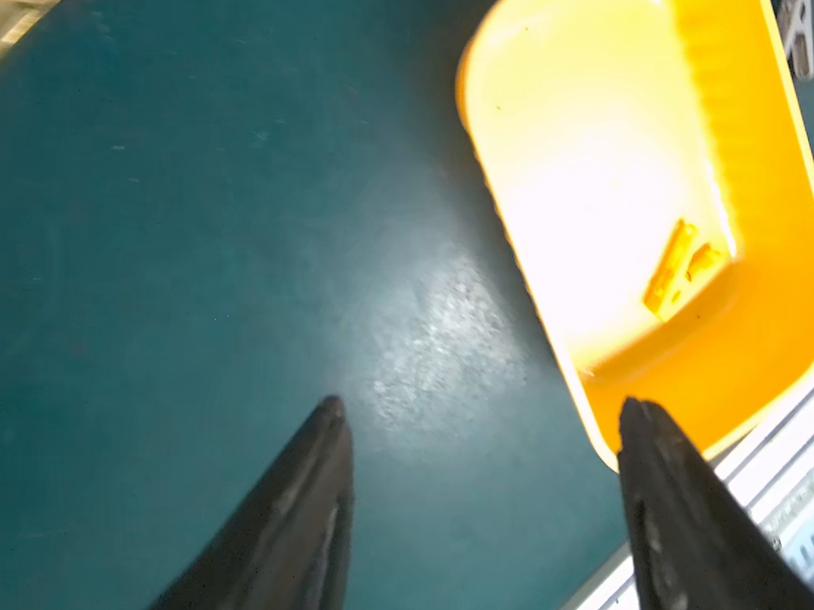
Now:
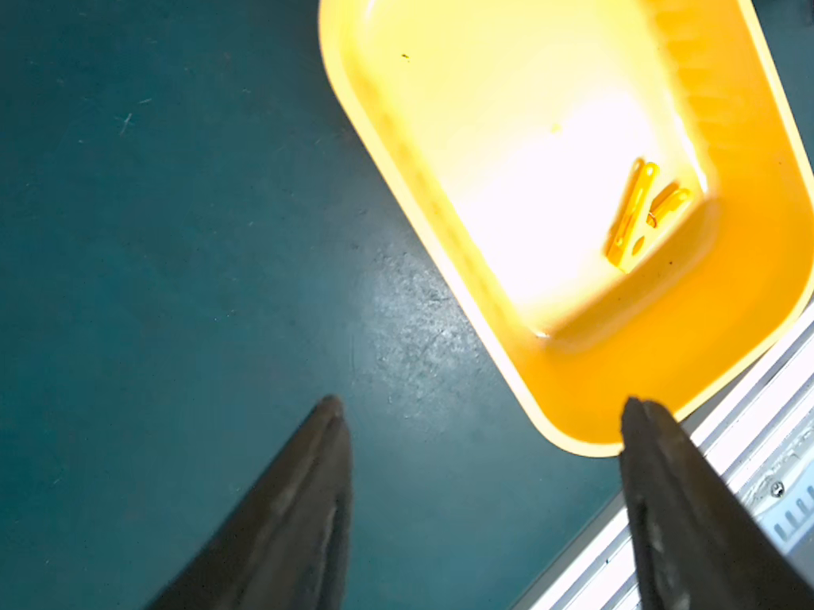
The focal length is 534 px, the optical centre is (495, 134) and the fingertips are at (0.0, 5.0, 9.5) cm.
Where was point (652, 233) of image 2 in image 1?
[687, 287]
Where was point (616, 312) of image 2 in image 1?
[650, 357]
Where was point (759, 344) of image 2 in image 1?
[772, 401]
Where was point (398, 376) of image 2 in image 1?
[454, 395]
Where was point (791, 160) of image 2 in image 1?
out of view
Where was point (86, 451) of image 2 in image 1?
[170, 435]
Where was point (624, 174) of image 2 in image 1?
[666, 231]
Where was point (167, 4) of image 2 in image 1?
[312, 41]
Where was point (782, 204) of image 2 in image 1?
[804, 275]
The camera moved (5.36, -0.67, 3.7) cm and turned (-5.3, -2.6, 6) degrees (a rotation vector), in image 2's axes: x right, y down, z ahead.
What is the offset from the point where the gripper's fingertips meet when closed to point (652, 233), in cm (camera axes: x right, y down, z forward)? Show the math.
Match in image 1: (687, 287)
Lens distortion: small
Without the rotation = (687, 287) rotated by (5.3, 2.6, -6) degrees = (723, 215)
Shift in x = 723 - 652 = 71 px
Pixels from centre = 723 - 495 = 228 px
Depth = (focal length · move right - pixels from centre · move ahead) / shift = (534 · 5.36 - 228 · 3.7) / 71 = (2862.24 - 843.6) / 71 = 2018.64 / 71 = 28.4 cm
Right of the camera ≈ 8.4 cm
Down from the camera ≈ 4.9 cm
From the fingertips = (right, down, depth) - fingertips = (8.4, 4.9, 28.4) - (0.0, 5.0, 9.5) = (8.4, -0.1, 18.9) cm
Between the fingers? no
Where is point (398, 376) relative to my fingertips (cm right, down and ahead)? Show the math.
Match in image 1: (454, 395)
Lens distortion: small
Without the rotation = (454, 395) rotated by (5.3, 2.6, -6) degrees = (503, 338)
Shift in x = 503 - 398 = 105 px
Pixels from centre = 503 - 495 = 8 px
Depth = (focal length · move right - pixels from centre · move ahead) / shift = (534 · 5.36 - 8 · 3.7) / 105 = (2862.24 - 29.6) / 105 = 2832.64 / 105 = 27.0 cm
Right of the camera ≈ -4.9 cm
Down from the camera ≈ 11.4 cm
From the fingertips = (right, down, depth) - fingertips = (-4.9, 11.4, 27.0) - (0.0, 5.0, 9.5) = (-4.9, 6.4, 17.5) cm
Between the fingers? no
